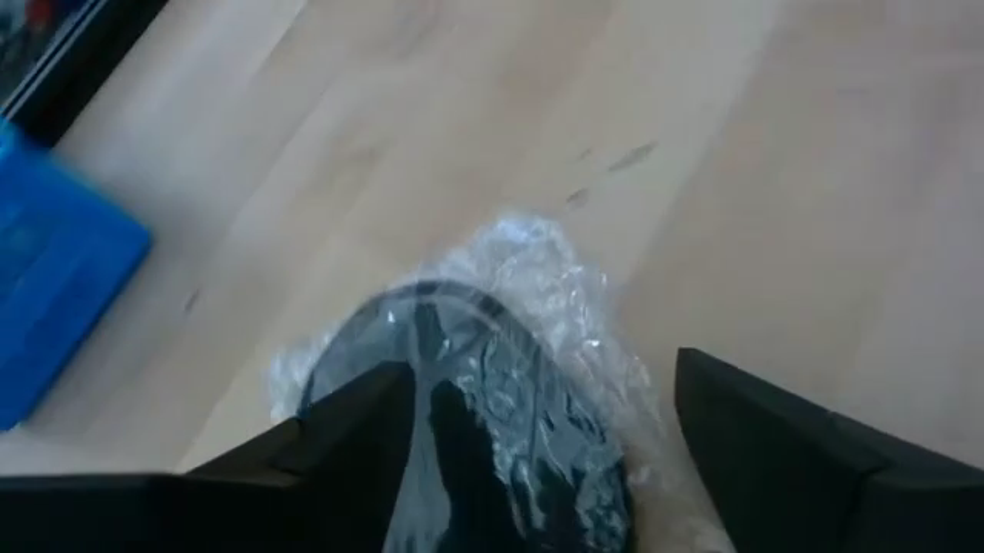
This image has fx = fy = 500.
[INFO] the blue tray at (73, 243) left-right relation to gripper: left
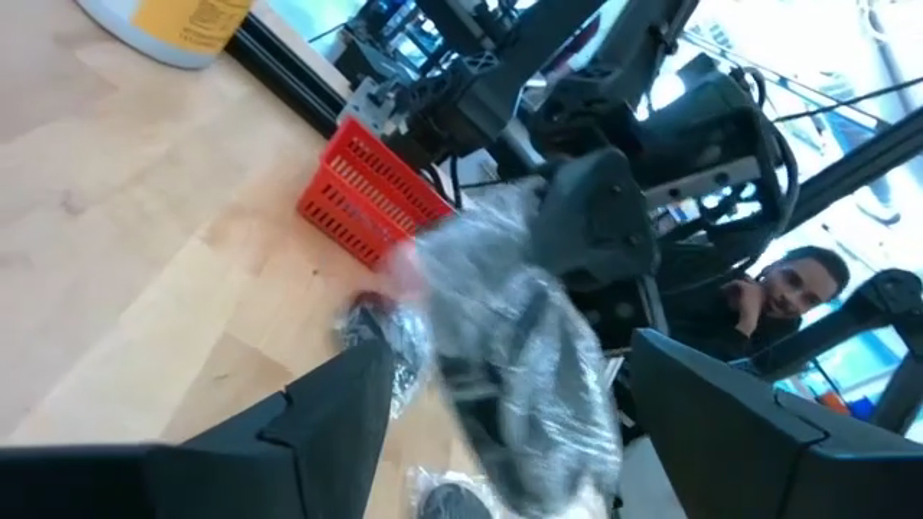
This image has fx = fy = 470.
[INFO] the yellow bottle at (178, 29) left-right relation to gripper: left
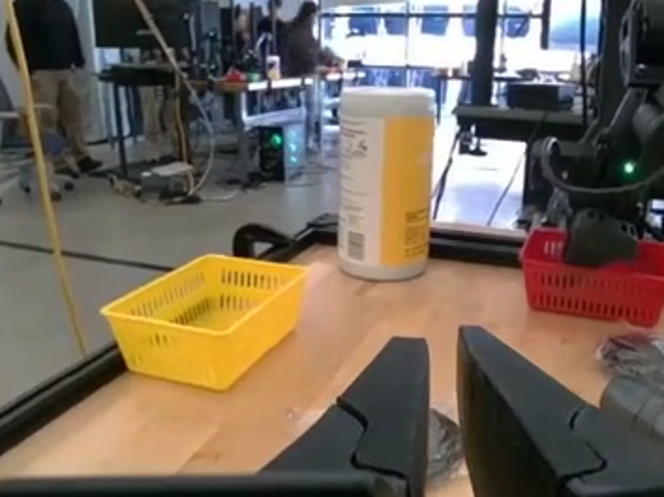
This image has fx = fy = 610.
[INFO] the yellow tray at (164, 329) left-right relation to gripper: left
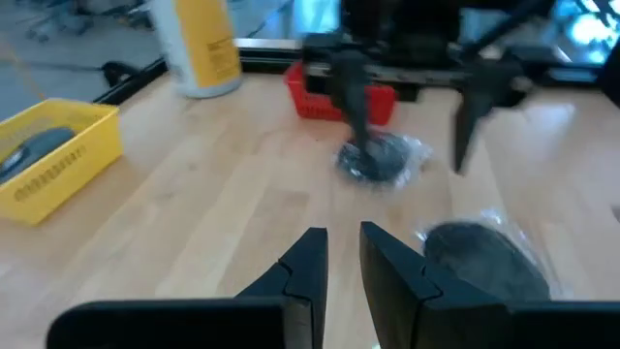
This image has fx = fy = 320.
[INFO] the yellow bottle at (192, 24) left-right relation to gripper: left
